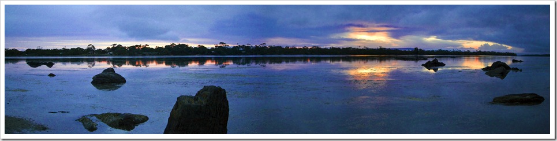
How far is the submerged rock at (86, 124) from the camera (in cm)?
582.4
